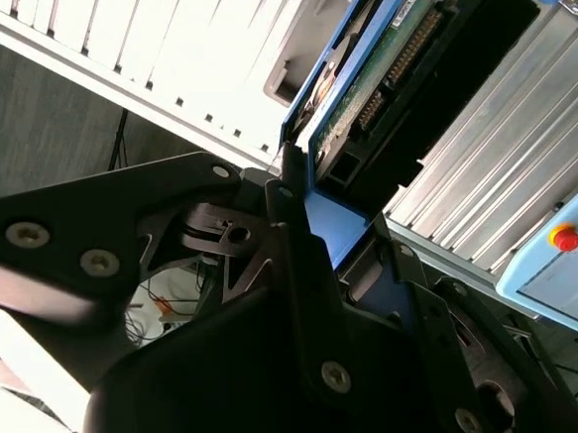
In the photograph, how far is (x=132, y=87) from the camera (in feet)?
1.581

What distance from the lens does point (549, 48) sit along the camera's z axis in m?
0.438

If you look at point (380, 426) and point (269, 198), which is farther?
point (269, 198)

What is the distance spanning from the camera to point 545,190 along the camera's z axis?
53.0 cm

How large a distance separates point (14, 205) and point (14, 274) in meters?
0.016

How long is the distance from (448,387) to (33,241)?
82 mm

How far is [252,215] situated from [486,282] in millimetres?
611

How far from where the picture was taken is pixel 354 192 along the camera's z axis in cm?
12.7

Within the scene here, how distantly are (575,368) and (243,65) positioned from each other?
7.135ft

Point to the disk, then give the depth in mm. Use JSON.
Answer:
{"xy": [389, 69], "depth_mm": 111}

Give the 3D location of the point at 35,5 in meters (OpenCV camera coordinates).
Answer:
(-0.283, -0.236, 0.440)

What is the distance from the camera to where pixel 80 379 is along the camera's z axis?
63mm

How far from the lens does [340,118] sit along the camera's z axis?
0.445 feet

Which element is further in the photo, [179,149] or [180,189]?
[179,149]

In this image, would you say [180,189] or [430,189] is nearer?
[180,189]

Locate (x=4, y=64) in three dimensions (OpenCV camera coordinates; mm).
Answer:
(-923, -493, 1280)

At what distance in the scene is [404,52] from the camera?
0.354 ft

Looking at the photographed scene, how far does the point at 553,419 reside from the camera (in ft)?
0.282
